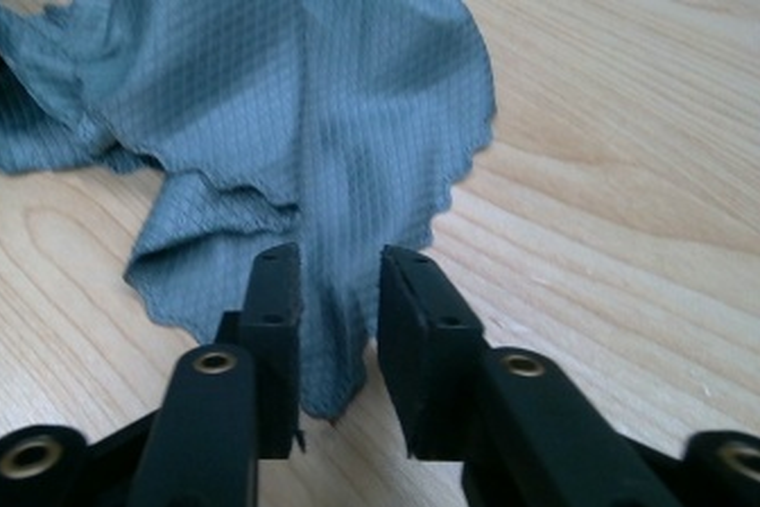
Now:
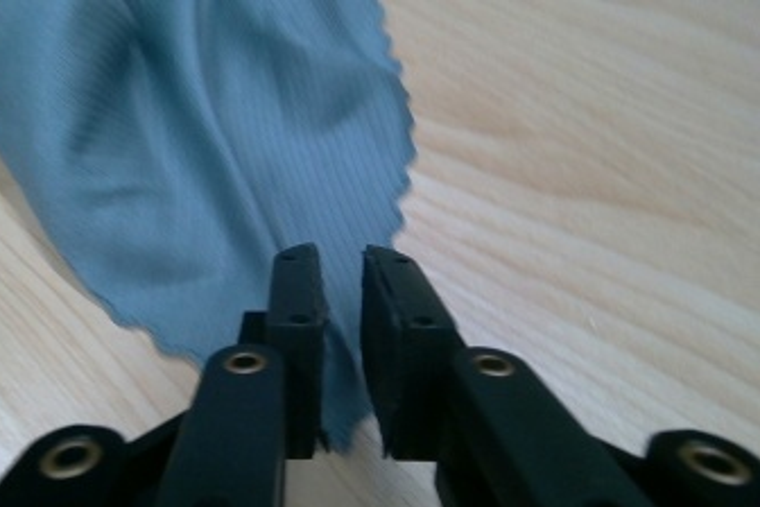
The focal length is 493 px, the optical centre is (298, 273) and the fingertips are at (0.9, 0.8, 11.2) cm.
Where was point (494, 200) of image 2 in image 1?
[582, 240]
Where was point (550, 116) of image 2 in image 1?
[640, 142]
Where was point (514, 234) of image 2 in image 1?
[607, 281]
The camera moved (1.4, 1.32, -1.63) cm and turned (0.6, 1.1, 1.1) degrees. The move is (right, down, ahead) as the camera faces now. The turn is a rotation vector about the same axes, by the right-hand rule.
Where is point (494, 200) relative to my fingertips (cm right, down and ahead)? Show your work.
Match in image 1: (582, 240)
Lens distortion: small
Without the rotation = (582, 240) rotated by (-0.6, -1.1, -1.1) degrees = (569, 240)
Disparity in x = 569 - 494 = 75 px
Pixels from centre = 569 - 298 = 271 px
Depth = (focal length * move right - pixels from centre * move ahead) / disparity = (493 * 1.4 - 271 * (-1.63)) / 75 = (690.2 - (-441.73)) / 75 = 1131.93 / 75 = 15.1 cm
Right of the camera = (x - centre x) * depth / focal length = (494 - 298) * 15.1 / 493 = 6.0 cm
Down from the camera = (y - centre y) * depth / focal length = (200 - 273) * 15.1 / 493 = -2.2 cm
Offset = (right, down, depth) - fingertips = (6.0, -2.2, 15.1) - (0.9, 0.8, 11.2) = (5.1, -3.0, 3.9) cm
Between the fingers? no
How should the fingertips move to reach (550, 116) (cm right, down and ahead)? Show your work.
Match in image 1: (640, 142)
Lens distortion: small
Without the rotation = (640, 142) rotated by (-0.6, -1.1, -1.1) degrees = (623, 143)
Disparity in x = 623 - 550 = 73 px
Pixels from centre = 623 - 298 = 325 px
Depth = (focal length * move right - pixels from centre * move ahead) / disparity = (493 * 1.4 - 325 * (-1.63)) / 73 = (690.2 - (-529.75)) / 73 = 1219.95 / 73 = 16.7 cm
Right of the camera = (x - centre x) * depth / focal length = (550 - 298) * 16.7 / 493 = 8.5 cm
Down from the camera = (y - centre y) * depth / focal length = (116 - 273) * 16.7 / 493 = -5.3 cm
Offset = (right, down, depth) - fingertips = (8.5, -5.3, 16.7) - (0.9, 0.8, 11.2) = (7.6, -6.1, 5.5) cm
Between the fingers? no
